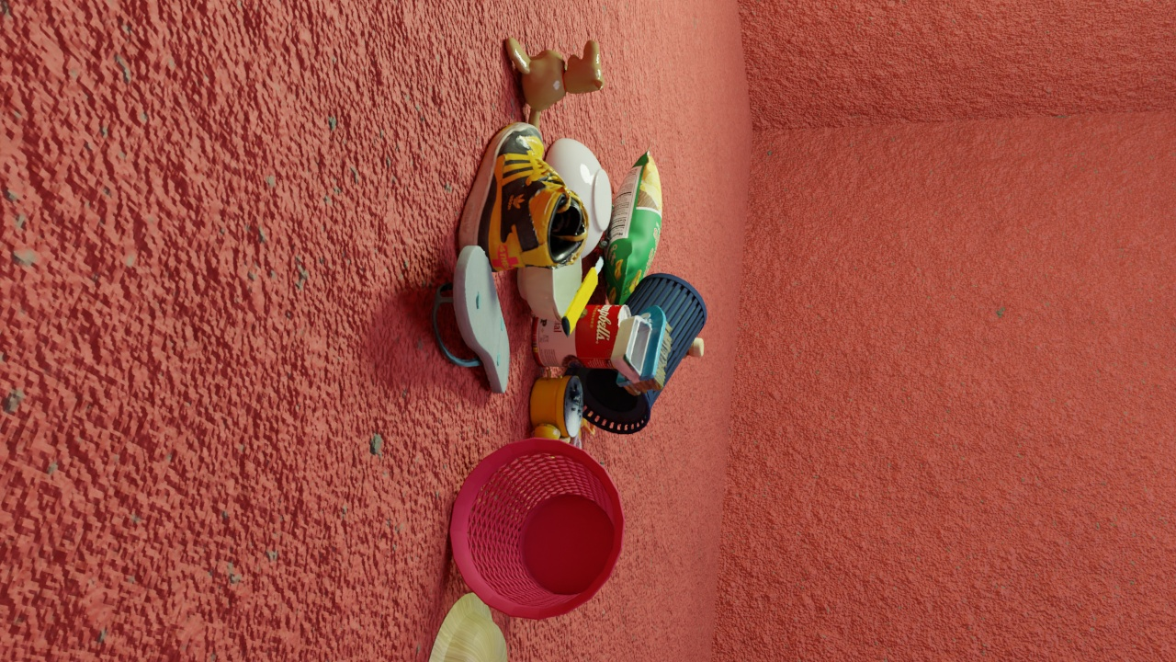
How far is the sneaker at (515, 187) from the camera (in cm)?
95.3
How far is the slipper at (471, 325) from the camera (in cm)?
88.5
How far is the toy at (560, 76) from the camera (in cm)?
105.3
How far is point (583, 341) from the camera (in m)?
1.09
